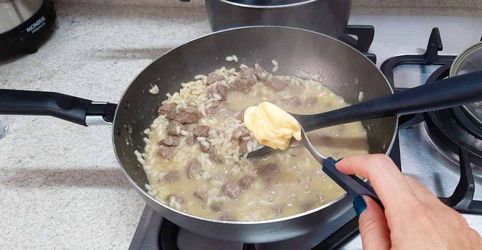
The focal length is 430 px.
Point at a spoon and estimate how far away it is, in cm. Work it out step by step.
Location: (339, 176)
Edges: (298, 123), (382, 209)
Span in the image = √((382 - 298)² + (209 - 123)²) = 120 px
True span ≈ 8.6 cm
Depth = focal length × true span / span in the image = 430 × 8.6 / 120 = 30.8 cm
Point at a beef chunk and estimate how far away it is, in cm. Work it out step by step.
Location: (185, 115)
Edges: (165, 116), (202, 115)
Span in the image = √((202 - 165)² + (116 - 115)²) = 37 px
True span ≈ 4.2 cm
Depth = focal length × true span / span in the image = 430 × 4.2 / 37 = 48.8 cm
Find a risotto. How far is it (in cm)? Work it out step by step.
Location: (224, 146)
Edges: (135, 151), (366, 142)
Span in the image = √((366 - 135)² + (151 - 142)²) = 231 px
True span ≈ 25.2 cm
Depth = focal length × true span / span in the image = 430 × 25.2 / 231 = 46.9 cm
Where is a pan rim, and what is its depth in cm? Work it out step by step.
Location: (260, 221)
Edges: (117, 162), (397, 117)
Span in the image = √((397 - 117)² + (162 - 117)²) = 284 px
True span ≈ 23.1 cm
Depth = focal length × true span / span in the image = 430 × 23.1 / 284 = 35.0 cm
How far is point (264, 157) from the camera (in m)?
0.462
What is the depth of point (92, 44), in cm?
62.4
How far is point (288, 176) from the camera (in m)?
0.443
